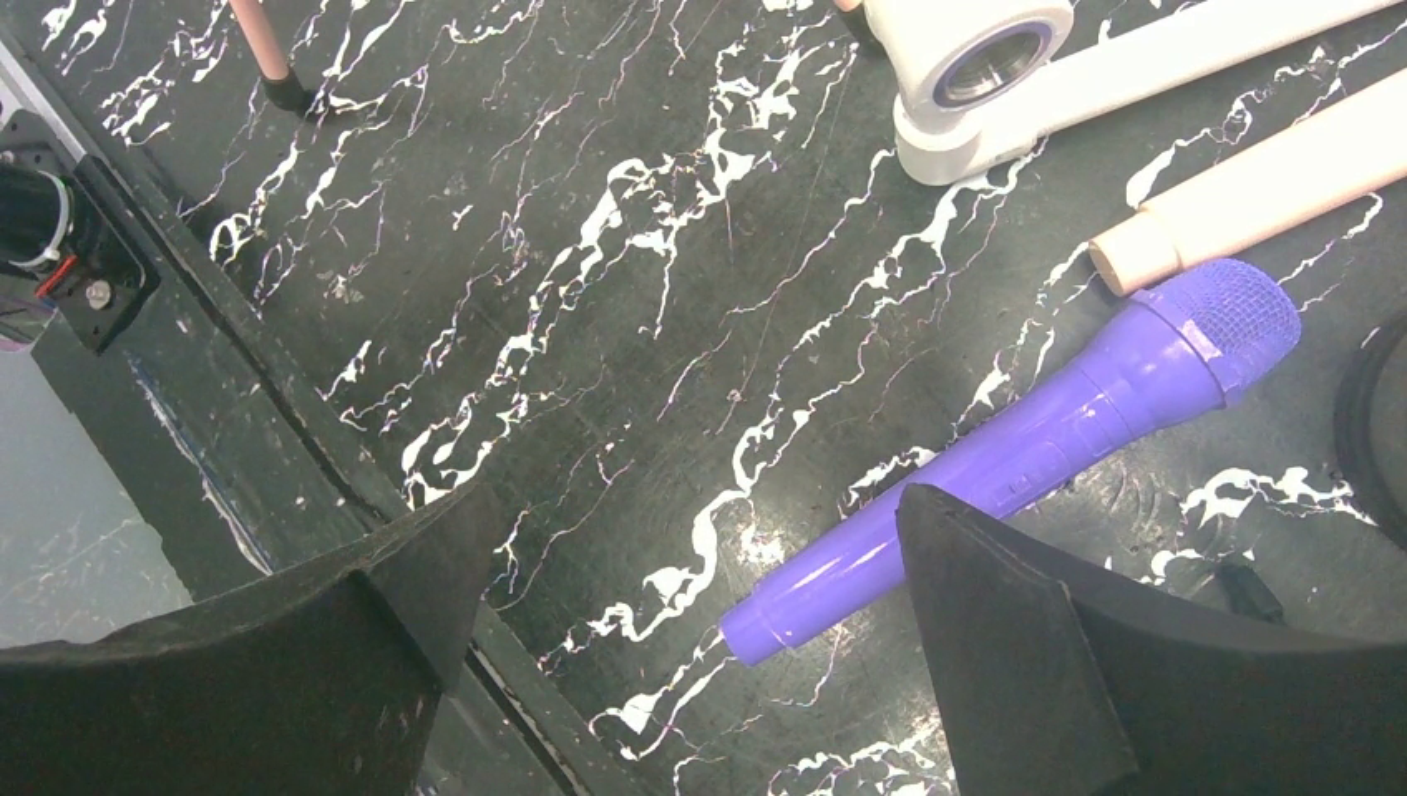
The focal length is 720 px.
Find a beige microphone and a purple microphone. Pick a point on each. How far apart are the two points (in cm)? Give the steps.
Beige microphone: at (1321, 165), depth ≈ 24.3 cm
Purple microphone: at (1198, 335), depth ≈ 23.2 cm
Difference in the image plane ≈ 7.8 cm
Depth difference = 24.3 − 23.2 = 1.1 cm
Straight-line distance = √(difference in the image plane² + depth difference²) = √(7.8² + 1.1²) = 7.9 cm
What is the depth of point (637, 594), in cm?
33.7
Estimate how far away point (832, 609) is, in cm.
28.1
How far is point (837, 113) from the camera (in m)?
0.325
